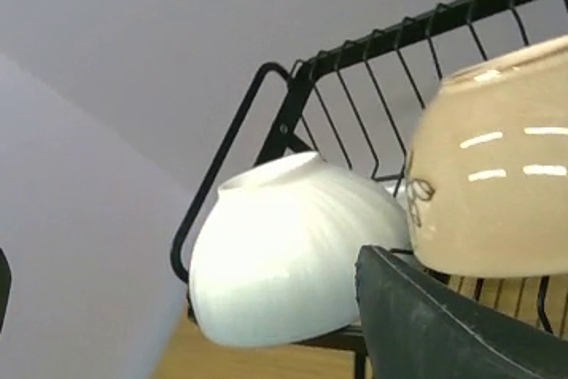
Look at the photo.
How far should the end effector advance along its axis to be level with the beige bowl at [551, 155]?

approximately 0.051 metres

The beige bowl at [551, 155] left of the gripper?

nope

